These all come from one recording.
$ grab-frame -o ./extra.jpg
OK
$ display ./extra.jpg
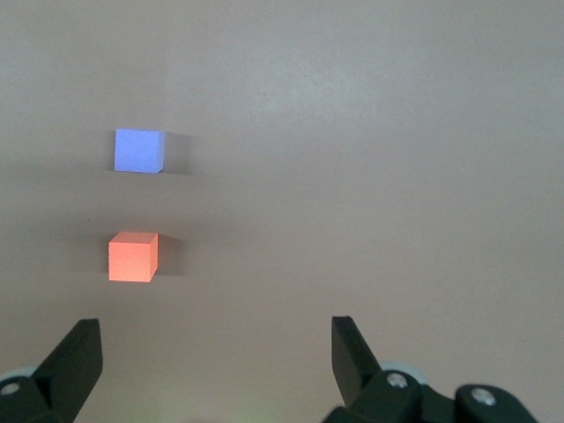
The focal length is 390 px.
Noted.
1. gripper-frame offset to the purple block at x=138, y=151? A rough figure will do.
13 centimeters to the left, 6 centimeters up and 40 centimeters forward, gripper frame.
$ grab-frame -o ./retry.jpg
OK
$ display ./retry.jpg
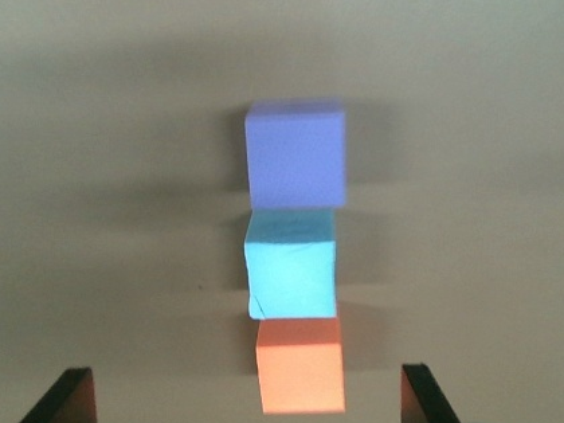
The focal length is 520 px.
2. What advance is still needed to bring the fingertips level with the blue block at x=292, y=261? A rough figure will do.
The blue block at x=292, y=261 is 18 centimeters ahead.
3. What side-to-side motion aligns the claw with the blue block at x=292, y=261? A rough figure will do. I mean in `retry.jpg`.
I'd say 2 centimeters to the right.
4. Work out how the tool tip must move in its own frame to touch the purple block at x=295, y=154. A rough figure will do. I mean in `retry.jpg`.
Travel 2 centimeters to the right, 6 centimeters up and 16 centimeters forward.
